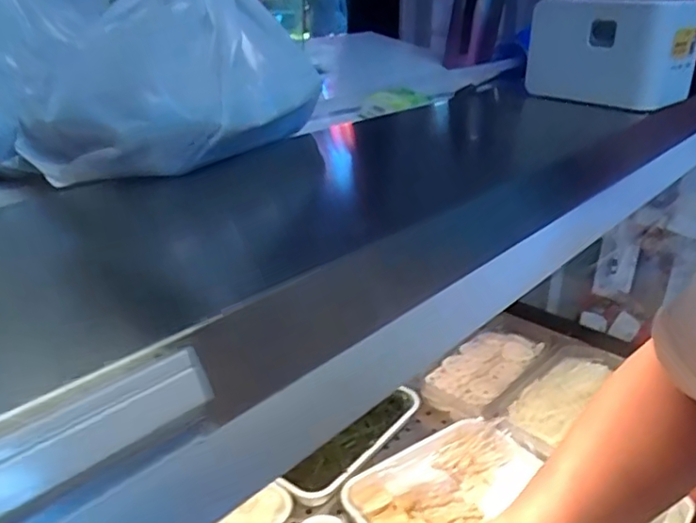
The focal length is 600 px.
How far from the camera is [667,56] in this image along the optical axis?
1.927 ft

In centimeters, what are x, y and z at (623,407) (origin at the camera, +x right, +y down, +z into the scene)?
(20.8, 11.0, 45.3)

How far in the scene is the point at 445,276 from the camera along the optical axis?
32.7 cm

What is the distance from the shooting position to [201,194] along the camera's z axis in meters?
0.418

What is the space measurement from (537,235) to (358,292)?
0.172 meters

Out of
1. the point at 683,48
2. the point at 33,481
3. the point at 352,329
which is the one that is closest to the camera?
the point at 33,481

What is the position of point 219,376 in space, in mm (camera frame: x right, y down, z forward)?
(-49, 44, 231)

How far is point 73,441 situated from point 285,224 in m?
0.321

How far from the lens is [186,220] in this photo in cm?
42.1

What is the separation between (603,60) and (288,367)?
1.733 feet

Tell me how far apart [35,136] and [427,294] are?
0.268 m

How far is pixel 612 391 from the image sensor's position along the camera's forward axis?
1.537ft

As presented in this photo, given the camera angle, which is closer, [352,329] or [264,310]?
[264,310]

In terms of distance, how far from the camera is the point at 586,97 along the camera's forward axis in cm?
63.2

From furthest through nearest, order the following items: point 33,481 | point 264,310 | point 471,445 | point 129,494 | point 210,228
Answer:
point 471,445 > point 210,228 > point 264,310 > point 129,494 > point 33,481

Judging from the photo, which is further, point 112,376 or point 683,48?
point 683,48

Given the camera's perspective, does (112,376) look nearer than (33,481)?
No

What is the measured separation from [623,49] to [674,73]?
0.209ft

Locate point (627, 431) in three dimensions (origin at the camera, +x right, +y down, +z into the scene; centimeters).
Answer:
(20.6, 12.5, 44.2)

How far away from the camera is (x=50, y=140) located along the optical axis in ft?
1.248

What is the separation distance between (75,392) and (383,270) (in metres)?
0.153

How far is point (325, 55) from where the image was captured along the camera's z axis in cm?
78.9

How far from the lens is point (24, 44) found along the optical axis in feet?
1.396
